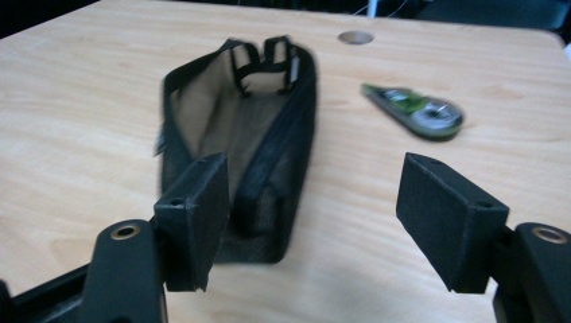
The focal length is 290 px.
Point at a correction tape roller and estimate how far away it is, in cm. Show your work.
Position in the image: (412, 111)
Edge pixels: (367, 99), (461, 127)
Span in pixels = sqrt((461 - 367)^2 + (127 - 99)^2) = 98 px
True span: about 9.2 cm
Depth = focal length * true span / span in pixels = 290 * 9.2 / 98 = 27.2 cm
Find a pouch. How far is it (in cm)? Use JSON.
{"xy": [236, 135], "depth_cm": 27.2}
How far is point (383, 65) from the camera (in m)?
0.350
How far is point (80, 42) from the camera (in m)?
0.458
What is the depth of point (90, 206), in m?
0.219
